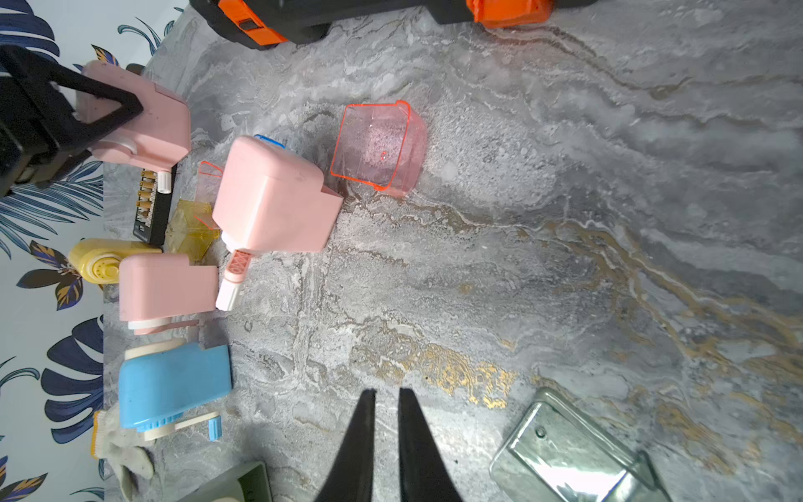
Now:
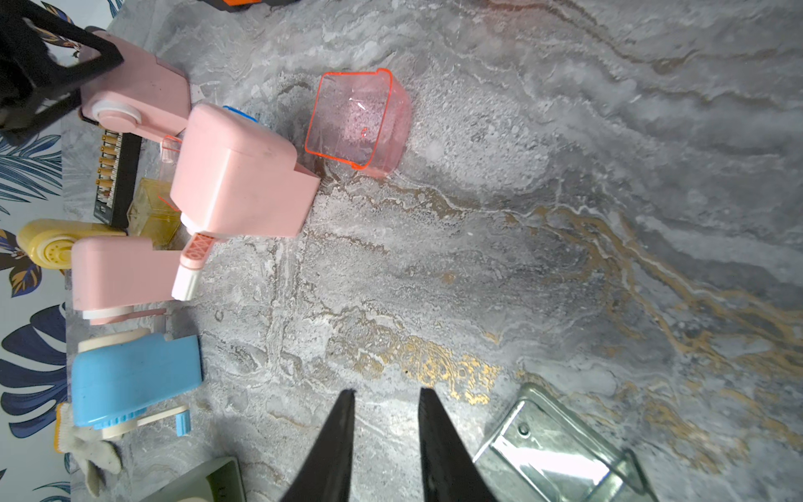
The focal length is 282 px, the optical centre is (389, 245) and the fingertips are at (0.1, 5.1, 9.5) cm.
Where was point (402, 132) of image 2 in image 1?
[419, 155]
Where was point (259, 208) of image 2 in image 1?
[291, 227]
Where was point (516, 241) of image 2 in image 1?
[528, 254]
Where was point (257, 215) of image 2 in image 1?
[289, 233]
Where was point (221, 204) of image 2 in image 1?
[259, 224]
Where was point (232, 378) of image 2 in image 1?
[260, 385]
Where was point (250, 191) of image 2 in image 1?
[284, 212]
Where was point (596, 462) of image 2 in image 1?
[612, 463]
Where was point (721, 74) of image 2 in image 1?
[713, 99]
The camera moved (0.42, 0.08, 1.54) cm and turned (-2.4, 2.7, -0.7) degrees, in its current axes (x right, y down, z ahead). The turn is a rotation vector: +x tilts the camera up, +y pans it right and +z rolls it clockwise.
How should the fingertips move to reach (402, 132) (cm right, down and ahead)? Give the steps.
In image 1: (419, 155)
Lens distortion: small
With the camera's turn undone = (419, 155) rotated by (2.4, -2.7, 0.7) degrees = (407, 142)
Disparity in y = 142 − 132 = 10 px
Pixels from centre = 142 − 245 = -103 px
Depth = (focal length × move down − pixels from centre × move ahead) / disparity = (282 × 0.08 − (-103) × 1.54) / 10 = (22.56 − (-158.62)) / 10 = 181.18 / 10 = 18.1 cm
Right of the camera ≈ 0.8 cm
Down from the camera ≈ -6.8 cm
From the fingertips = (right, down, depth) − fingertips = (0.8, -6.8, 18.1) − (0.1, 5.1, 9.5) = (0.7, -11.9, 8.6) cm
Between the fingers? no
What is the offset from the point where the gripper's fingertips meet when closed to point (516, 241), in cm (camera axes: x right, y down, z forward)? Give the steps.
In image 1: (528, 254)
Lens distortion: small
With the camera's turn undone = (528, 254) rotated by (2.4, -2.7, 0.7) degrees = (512, 244)
Disparity in x = 512 − 516 = -4 px, too small to triangulate
Depth by eye ≈ 15.5 cm
Right of the camera = (x − centre x) × depth / focal length = (516 − 389) × 15.5 / 282 = 7.0 cm
Down from the camera = (y − centre y) × depth / focal length = (241 − 245) × 15.5 / 282 = -0.2 cm
From the fingertips = (right, down, depth) − fingertips = (7.0, -0.2, 15.5) − (0.1, 5.1, 9.5) = (6.9, -5.3, 6.0) cm
Between the fingers? no
